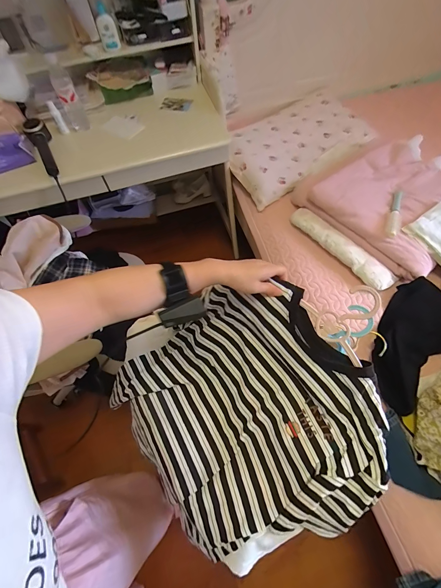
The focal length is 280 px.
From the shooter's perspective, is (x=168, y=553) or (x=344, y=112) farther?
(x=344, y=112)

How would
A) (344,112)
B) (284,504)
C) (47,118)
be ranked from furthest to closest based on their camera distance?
(344,112)
(47,118)
(284,504)

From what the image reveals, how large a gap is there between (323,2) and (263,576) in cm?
219.6

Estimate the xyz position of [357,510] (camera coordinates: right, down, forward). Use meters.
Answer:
(0.205, 0.325, 0.423)

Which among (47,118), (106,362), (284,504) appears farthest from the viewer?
(47,118)

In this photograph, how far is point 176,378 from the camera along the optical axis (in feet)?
1.897

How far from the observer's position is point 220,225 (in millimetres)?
1687

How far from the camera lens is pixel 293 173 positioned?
3.753ft

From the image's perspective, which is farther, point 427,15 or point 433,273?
point 427,15

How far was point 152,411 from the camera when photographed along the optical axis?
1.833 ft

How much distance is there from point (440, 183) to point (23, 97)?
149.0 cm

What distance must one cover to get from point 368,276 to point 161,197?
3.686 feet

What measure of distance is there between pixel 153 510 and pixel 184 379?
486mm

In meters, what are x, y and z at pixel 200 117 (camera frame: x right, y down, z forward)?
(-0.078, -0.694, 1.108)

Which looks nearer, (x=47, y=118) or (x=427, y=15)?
(x=47, y=118)

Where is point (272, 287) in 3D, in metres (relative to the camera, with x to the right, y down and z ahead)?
(0.088, -0.011, 0.475)

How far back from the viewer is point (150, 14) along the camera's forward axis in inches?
36.42

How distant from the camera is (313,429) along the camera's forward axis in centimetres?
46.6

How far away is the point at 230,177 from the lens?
3.975 ft

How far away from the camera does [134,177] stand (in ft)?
3.203

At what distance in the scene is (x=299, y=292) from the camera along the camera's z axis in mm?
478

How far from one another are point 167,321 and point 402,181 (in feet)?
3.386

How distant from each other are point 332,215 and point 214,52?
0.788 meters
